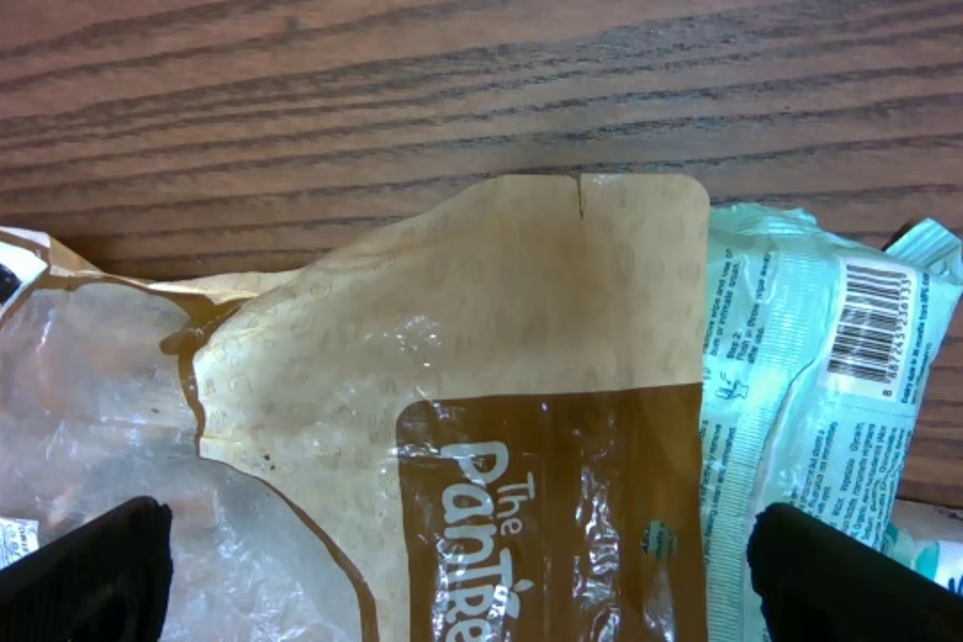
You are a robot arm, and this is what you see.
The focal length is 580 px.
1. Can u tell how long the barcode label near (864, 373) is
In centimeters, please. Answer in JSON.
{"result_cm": 2.9}
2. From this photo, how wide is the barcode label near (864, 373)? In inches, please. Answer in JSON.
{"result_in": 0.6}
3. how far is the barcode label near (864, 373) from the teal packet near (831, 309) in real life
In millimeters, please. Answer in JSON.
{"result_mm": 15}
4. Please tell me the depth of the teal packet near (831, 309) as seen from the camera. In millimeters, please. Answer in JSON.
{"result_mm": 121}
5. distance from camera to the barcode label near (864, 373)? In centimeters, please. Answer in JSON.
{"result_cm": 12.1}
